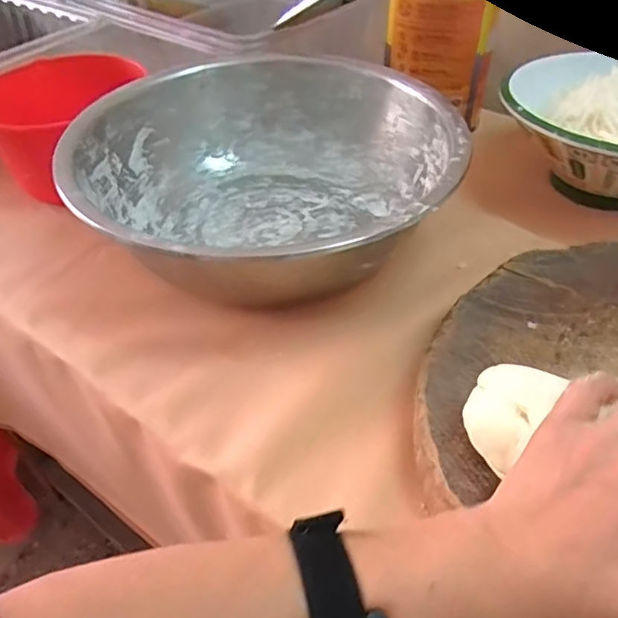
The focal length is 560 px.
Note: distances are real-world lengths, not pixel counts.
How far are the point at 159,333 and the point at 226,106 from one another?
0.960 ft

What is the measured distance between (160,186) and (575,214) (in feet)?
1.41

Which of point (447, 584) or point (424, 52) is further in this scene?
point (424, 52)

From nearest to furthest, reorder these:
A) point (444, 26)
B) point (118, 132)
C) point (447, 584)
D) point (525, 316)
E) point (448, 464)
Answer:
point (447, 584) → point (448, 464) → point (525, 316) → point (118, 132) → point (444, 26)

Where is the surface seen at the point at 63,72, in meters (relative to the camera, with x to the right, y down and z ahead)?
(-0.301, -0.290, 0.692)

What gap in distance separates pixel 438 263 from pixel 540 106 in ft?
0.74

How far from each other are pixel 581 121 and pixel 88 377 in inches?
19.43

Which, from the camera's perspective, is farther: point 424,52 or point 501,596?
point 424,52

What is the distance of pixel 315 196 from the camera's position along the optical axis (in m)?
0.60

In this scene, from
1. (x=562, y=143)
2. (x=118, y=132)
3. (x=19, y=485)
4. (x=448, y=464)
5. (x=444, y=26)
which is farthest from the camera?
(x=19, y=485)

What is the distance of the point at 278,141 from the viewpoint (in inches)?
25.21

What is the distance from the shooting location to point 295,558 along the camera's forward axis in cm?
21.9

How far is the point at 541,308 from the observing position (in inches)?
16.31

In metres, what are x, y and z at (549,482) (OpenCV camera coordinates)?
(0.103, 0.074, 0.241)

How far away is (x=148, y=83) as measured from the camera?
0.57 meters

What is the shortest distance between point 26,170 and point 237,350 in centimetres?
33.2

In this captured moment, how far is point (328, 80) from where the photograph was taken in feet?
1.96

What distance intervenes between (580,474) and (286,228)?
381 mm

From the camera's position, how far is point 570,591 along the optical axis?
21.4cm

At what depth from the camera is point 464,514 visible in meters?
0.25

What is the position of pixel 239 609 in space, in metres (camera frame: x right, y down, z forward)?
(-0.025, 0.106, 0.199)

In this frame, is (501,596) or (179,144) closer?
(501,596)

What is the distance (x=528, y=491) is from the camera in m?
0.25
